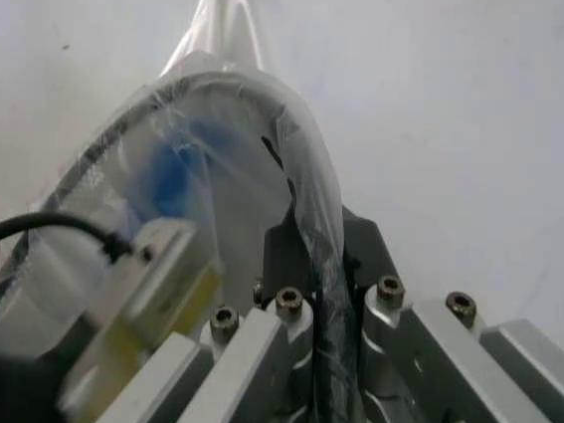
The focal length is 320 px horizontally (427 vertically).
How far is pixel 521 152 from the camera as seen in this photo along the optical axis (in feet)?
1.040

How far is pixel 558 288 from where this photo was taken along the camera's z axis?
1.089ft

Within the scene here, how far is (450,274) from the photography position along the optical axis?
35.8cm

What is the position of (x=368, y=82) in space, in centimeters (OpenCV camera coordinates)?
(9.2, -10.3, 34.3)

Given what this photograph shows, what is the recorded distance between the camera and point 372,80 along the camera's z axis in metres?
0.341

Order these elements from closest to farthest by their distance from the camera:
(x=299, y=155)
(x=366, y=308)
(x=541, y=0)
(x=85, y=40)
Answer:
(x=366, y=308) < (x=299, y=155) < (x=541, y=0) < (x=85, y=40)

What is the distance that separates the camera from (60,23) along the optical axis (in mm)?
433

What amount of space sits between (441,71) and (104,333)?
1.099 ft

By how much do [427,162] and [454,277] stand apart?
10.2 centimetres

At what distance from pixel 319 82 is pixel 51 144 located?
414 millimetres

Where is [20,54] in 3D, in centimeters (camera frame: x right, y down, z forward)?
(-38.5, -17.3, 46.1)

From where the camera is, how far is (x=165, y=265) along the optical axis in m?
0.135

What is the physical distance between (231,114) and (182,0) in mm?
300

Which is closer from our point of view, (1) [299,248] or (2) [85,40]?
(1) [299,248]

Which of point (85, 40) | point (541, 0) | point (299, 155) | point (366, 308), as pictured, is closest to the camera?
point (366, 308)

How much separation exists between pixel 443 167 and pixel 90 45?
18.04 inches

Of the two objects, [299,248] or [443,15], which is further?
[443,15]

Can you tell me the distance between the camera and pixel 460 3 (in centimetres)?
30.6

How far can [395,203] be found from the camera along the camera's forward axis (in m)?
0.359

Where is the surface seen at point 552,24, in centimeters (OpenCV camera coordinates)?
(24.4, -12.6, 29.0)

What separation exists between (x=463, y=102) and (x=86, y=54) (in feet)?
1.539

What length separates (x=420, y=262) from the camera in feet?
1.196

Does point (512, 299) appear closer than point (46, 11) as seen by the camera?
Yes
